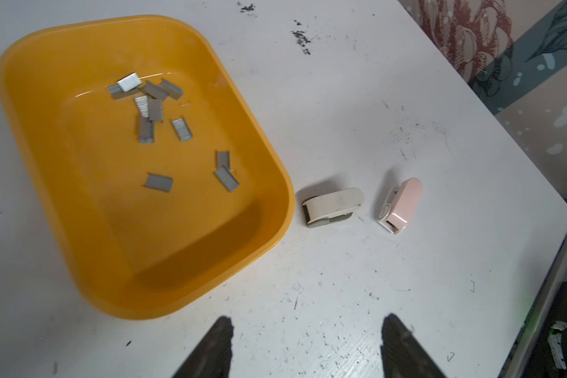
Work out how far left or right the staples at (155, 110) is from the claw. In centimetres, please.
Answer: Left: 15.9 centimetres.
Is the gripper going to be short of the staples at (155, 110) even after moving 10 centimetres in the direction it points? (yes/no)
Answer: Yes.
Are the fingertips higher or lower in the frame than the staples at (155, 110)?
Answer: Lower.
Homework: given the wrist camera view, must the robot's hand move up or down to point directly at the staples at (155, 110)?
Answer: Up.
